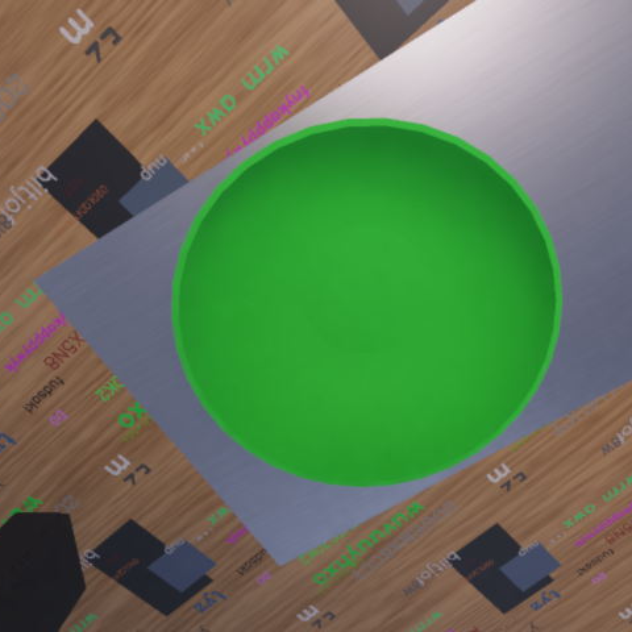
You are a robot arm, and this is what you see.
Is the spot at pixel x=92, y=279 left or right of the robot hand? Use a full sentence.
From the hand's current position, the spot at pixel x=92, y=279 is to the left.
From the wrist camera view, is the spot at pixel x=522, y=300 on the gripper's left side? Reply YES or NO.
NO
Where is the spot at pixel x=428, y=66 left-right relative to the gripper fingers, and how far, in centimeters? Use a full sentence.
The lateral shift required before the jaws line up with the spot at pixel x=428, y=66 is 2.3 cm to the right.
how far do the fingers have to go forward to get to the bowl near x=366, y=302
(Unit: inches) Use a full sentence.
In the pointing direction, the distance still to close between the jaws and the bowl near x=366, y=302 is 8.2 in.
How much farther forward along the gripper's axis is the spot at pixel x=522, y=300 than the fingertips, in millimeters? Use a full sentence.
In the pointing direction, the distance still to close between the jaws and the spot at pixel x=522, y=300 is 185 mm.
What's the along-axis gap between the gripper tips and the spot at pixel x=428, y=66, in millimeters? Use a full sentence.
For the fingertips to be even with the spot at pixel x=428, y=66, the arm must advance 211 mm.
